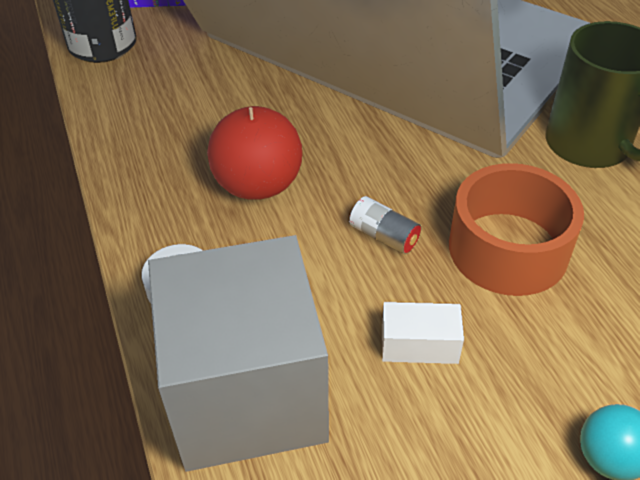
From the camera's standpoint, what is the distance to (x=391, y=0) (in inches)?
20.80

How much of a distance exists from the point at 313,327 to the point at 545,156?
0.334m

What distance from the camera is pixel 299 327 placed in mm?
417

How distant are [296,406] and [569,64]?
14.18 inches

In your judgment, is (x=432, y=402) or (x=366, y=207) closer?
(x=432, y=402)

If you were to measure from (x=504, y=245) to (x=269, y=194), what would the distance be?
0.188 metres

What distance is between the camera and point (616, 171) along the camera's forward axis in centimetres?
64.3

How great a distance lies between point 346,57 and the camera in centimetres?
64.9

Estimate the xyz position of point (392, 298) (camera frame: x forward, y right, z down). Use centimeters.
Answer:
(55.5, 5.3, 4.3)

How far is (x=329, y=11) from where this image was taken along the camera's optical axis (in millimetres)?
594

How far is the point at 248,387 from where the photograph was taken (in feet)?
1.350

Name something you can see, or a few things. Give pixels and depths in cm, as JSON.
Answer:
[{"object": "battery", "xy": [385, 225], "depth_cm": 57.3}, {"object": "laptop", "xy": [413, 56], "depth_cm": 58.1}]

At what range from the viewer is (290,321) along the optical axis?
1.378 feet

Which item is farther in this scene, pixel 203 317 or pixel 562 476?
pixel 562 476

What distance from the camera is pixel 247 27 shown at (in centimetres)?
71.2

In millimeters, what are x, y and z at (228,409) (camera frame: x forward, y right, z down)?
(424, -51, 95)

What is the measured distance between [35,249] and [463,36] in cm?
123.8

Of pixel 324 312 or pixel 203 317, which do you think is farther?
pixel 324 312
